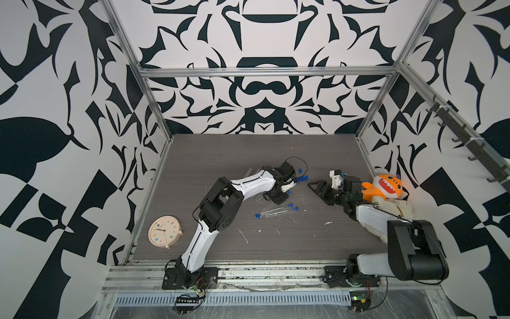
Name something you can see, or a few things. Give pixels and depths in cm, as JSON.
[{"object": "aluminium frame front rail", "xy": [118, 277], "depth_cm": 76.3}, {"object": "test tube front most", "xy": [296, 208], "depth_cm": 93.0}, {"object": "beige round alarm clock", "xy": [165, 231], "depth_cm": 83.8}]
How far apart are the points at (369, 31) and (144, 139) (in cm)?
115.2
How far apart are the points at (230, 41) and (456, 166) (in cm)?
101.6
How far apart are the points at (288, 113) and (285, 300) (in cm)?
89.5
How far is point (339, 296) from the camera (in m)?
0.715
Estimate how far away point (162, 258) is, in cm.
80.2
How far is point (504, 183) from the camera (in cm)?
52.0
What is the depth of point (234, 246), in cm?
83.3
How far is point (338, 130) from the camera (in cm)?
126.4
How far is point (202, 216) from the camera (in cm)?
57.8
